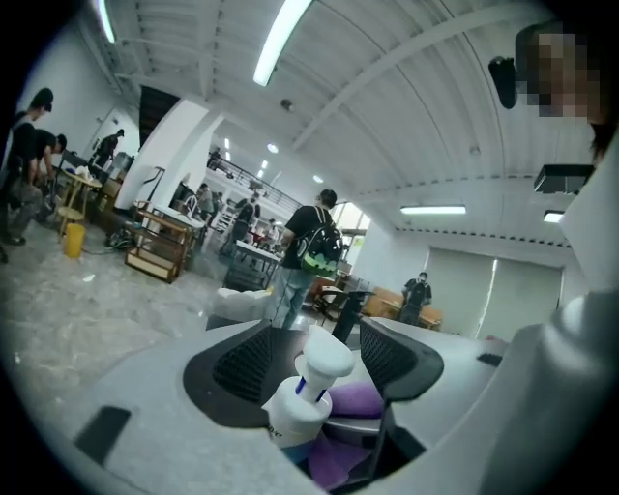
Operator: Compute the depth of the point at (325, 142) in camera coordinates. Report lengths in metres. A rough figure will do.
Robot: The camera is 2.22 m from the point at (325, 142).
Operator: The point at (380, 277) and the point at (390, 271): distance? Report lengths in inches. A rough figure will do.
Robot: Somewhere around 15 in.
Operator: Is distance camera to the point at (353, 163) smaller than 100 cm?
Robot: No
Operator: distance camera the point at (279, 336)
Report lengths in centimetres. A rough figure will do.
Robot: 35 cm or so.
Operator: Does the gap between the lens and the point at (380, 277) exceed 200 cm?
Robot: Yes
